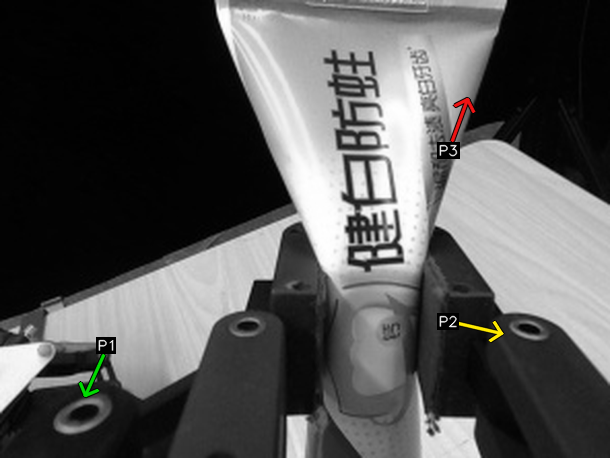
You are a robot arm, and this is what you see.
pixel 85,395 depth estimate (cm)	5.9
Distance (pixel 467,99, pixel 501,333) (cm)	4.8
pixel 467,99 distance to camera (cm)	8.9
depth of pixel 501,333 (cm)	6.7
